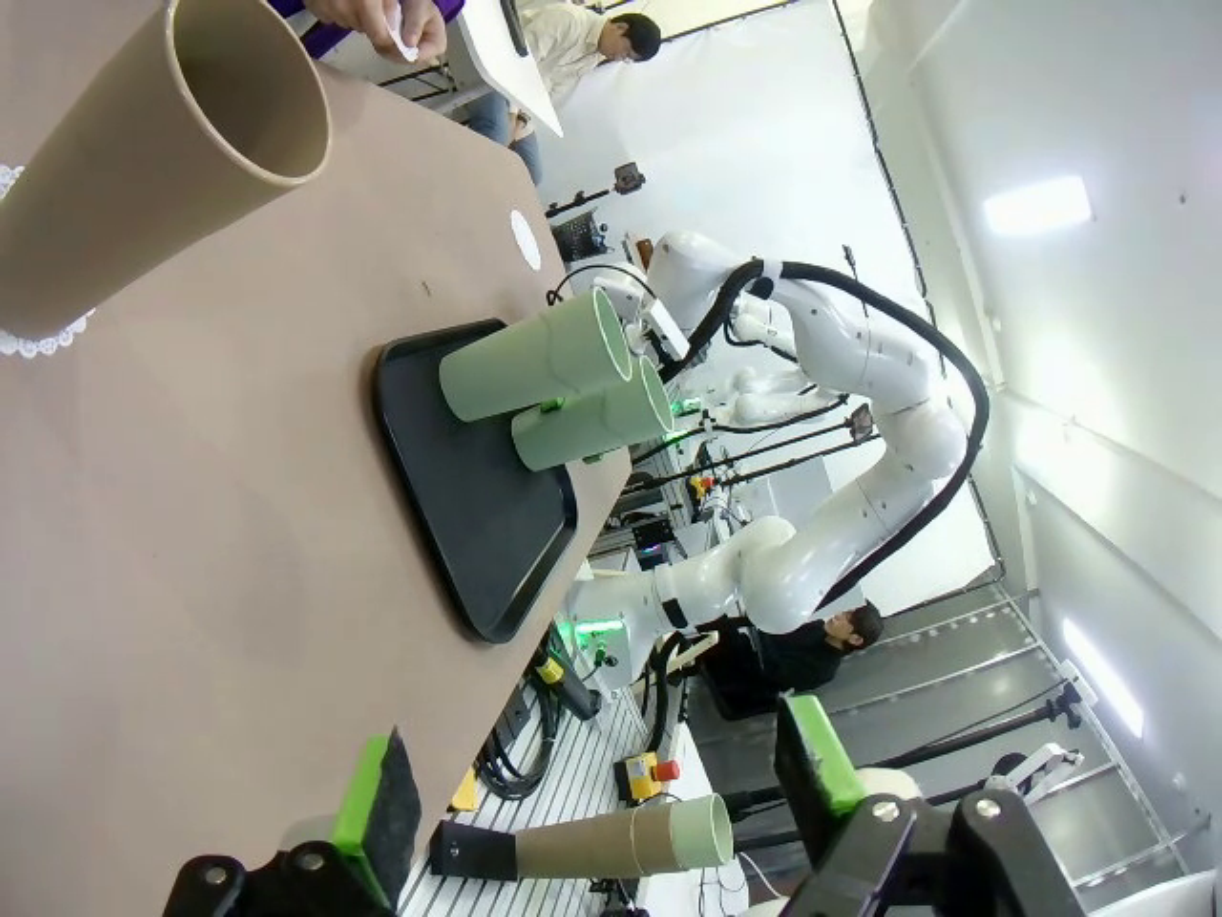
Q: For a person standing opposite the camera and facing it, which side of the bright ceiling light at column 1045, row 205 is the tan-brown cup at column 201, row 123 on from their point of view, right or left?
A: right
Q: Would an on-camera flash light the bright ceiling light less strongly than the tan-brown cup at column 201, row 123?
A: yes
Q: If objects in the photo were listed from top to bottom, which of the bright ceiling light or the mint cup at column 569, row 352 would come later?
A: the mint cup
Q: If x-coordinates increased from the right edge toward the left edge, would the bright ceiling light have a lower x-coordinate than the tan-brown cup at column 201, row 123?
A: yes
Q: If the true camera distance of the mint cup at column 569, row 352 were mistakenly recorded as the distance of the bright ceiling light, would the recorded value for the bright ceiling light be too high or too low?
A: too low
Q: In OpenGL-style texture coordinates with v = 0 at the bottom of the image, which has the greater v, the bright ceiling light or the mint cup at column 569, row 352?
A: the bright ceiling light
